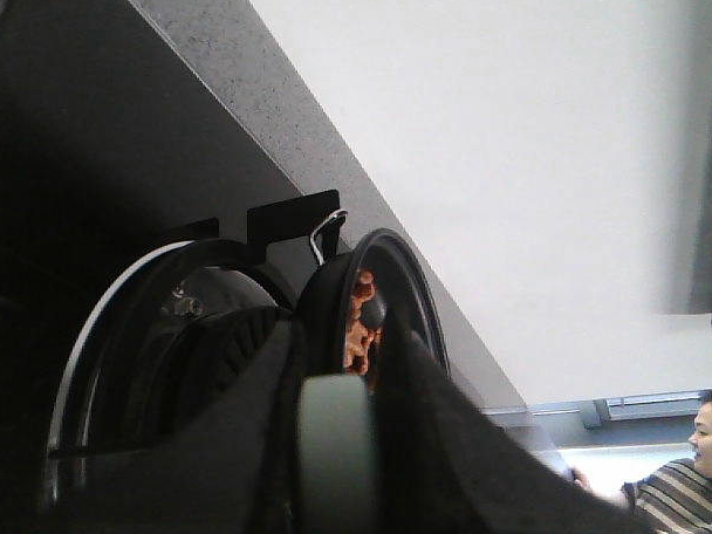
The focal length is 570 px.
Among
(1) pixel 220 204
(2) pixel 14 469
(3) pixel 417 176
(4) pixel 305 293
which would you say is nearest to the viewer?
(2) pixel 14 469

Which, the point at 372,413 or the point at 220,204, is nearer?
the point at 372,413

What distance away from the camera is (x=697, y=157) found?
0.490 m

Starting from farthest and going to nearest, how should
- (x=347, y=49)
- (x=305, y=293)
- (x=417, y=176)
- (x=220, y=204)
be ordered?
(x=417, y=176) > (x=347, y=49) > (x=220, y=204) > (x=305, y=293)

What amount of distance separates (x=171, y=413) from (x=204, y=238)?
103 millimetres

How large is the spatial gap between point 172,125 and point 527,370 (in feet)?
2.886

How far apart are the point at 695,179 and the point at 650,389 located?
27.05 inches

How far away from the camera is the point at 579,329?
2.767 feet

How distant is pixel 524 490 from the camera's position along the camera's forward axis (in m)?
0.067

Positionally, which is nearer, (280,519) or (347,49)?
(280,519)

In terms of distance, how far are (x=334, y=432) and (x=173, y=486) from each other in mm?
34

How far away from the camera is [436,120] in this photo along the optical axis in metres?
0.456

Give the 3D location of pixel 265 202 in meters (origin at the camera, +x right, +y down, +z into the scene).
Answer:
(-0.055, -0.039, 0.343)

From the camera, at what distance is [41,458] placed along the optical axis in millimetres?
183

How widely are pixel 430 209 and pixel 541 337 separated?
0.406 metres

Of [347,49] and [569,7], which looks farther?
[347,49]

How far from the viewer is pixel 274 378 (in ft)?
0.311

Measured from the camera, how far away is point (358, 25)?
37.7cm

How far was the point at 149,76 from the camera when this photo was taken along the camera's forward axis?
26.4 cm

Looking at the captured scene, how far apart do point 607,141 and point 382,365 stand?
43.1 cm

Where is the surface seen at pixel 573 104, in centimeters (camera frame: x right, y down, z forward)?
(16.6, -12.4, 43.6)

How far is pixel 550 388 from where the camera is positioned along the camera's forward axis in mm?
1111

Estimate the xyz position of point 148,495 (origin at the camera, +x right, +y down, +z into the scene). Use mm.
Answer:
(-22, 24, 61)
